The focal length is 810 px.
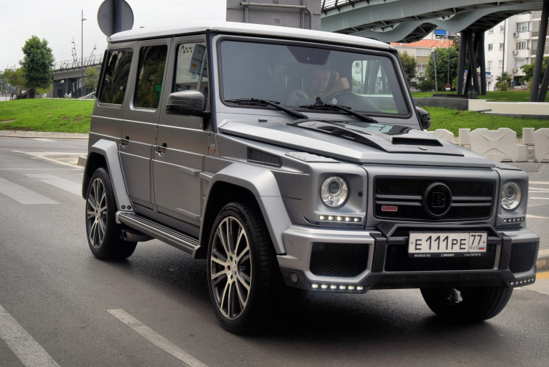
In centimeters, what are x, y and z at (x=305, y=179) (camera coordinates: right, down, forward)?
(18, -2, 470)

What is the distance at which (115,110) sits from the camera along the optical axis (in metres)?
7.56

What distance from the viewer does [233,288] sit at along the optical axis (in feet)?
17.3

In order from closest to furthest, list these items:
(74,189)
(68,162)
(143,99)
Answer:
1. (143,99)
2. (74,189)
3. (68,162)

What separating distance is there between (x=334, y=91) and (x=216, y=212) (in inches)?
52.6

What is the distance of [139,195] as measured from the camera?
6932mm

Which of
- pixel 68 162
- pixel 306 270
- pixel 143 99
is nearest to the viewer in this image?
pixel 306 270

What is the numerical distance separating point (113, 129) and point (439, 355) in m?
3.91

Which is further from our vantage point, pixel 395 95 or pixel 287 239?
pixel 395 95

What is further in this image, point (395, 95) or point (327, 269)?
point (395, 95)

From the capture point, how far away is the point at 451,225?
4.86 meters

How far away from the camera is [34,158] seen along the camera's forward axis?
67.9ft

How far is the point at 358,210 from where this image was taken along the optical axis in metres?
4.71

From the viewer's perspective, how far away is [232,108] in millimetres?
5731

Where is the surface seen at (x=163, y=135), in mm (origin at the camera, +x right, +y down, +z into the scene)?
(-876, -379, 6460)

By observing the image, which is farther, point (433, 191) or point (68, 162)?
point (68, 162)

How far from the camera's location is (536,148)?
21430 millimetres

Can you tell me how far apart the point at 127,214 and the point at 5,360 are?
2.47m

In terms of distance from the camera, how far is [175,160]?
6.20 metres

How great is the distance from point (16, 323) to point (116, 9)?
37.1 ft

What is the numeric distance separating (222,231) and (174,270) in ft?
7.02

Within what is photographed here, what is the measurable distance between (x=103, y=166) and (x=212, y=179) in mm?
2579

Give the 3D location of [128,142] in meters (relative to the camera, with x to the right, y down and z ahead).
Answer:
(-1.29, -0.36, 7.18)
